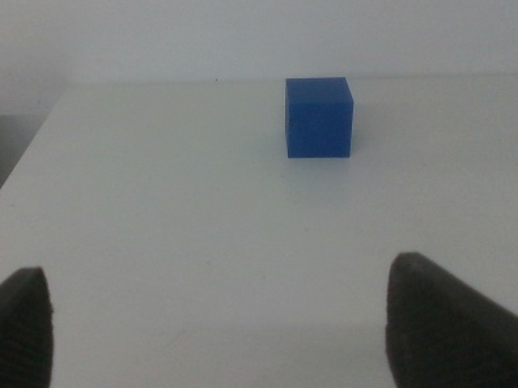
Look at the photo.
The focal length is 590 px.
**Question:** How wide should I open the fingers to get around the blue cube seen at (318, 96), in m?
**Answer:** 0.050 m

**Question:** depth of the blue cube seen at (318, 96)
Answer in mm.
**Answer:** 459 mm

